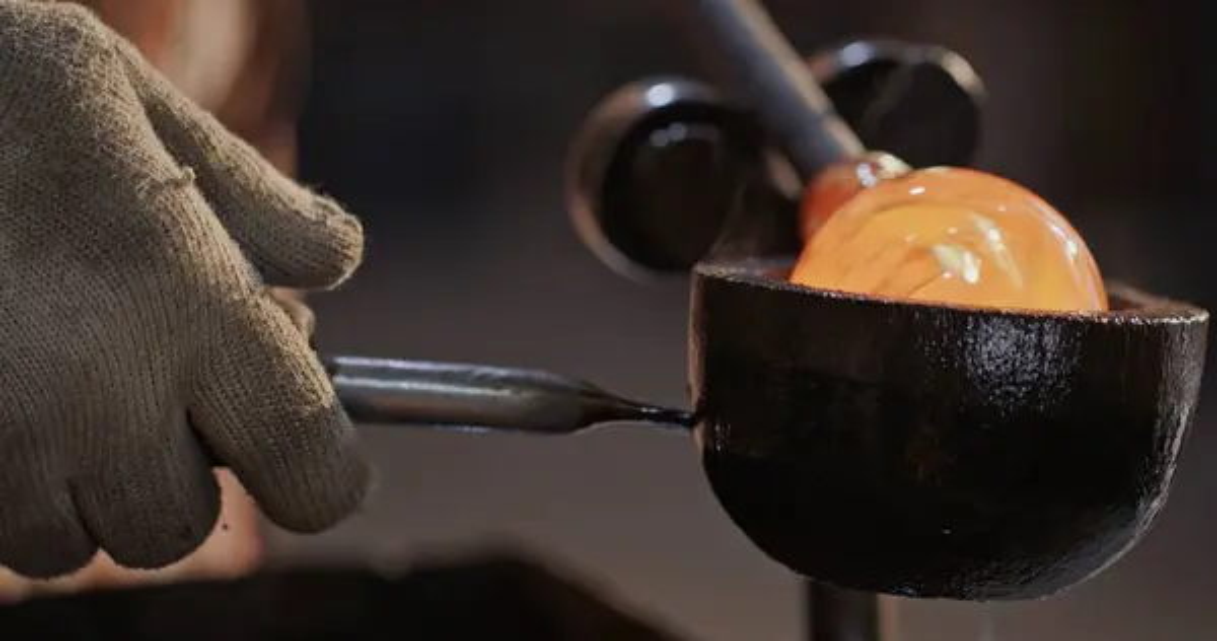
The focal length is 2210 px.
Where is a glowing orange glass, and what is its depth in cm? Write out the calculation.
Position in the image: (946, 244)
Endpoints: (804, 224), (1096, 264)
Apparent size = sqrt((1096 - 804)**2 + (264 - 224)**2) = 295 px
Actual size ~ 6.5 cm
Distance from the camera = focal length * actual size / apparent size = 2210 * 6.5 / 295 = 48.7 cm
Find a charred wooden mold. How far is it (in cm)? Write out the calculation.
Position in the image: (938, 431)
Endpoints: (698, 414), (1177, 451)
Apparent size = sqrt((1177 - 698)**2 + (451 - 414)**2) = 480 px
Actual size ~ 10.1 cm
Distance from the camera = focal length * actual size / apparent size = 2210 * 10.1 / 480 = 46.5 cm
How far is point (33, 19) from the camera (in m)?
0.482
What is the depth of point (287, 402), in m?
0.495
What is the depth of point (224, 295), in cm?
48.4
